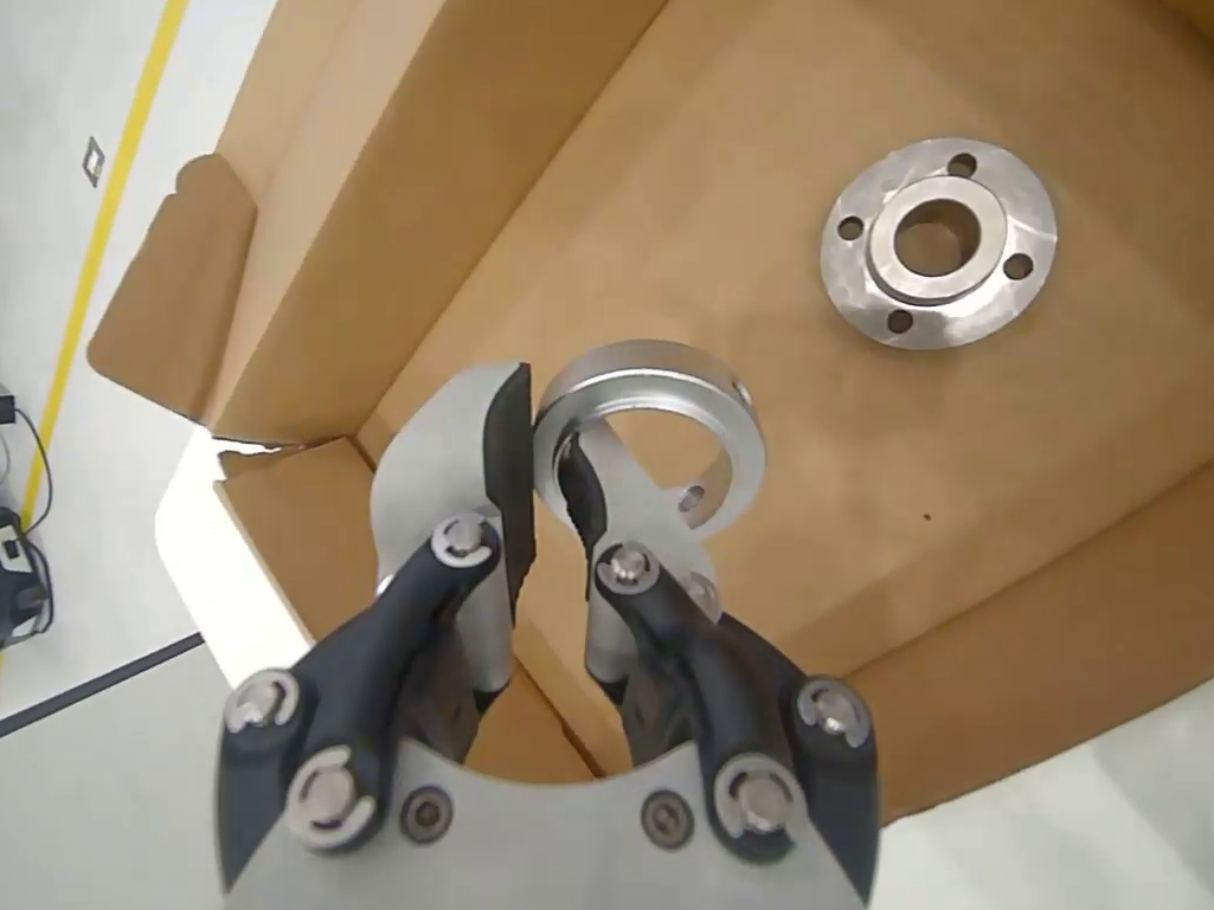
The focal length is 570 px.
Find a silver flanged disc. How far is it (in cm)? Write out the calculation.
Pixel: (937, 250)
Opposite edges: (892, 153), (983, 335)
Size in pixels = sqrt((983 - 892)^2 + (335 - 153)^2) = 203 px
Real size ≈ 5.5 cm
Distance = focal length * real size / size in pixels = 570 * 5.5 / 203 = 15.4 cm
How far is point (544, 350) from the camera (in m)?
0.224
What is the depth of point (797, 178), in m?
0.169
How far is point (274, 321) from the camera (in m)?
0.213
